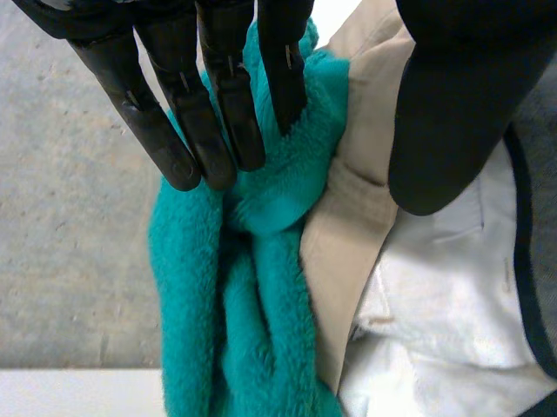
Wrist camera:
> Pick the farther one: the point at (495, 227) or the point at (359, 234).
the point at (359, 234)
> distance from camera to the point at (136, 316)?
430 millimetres
> Which of the two, the point at (9, 162) or the point at (389, 359), is further from the camera?
the point at (9, 162)
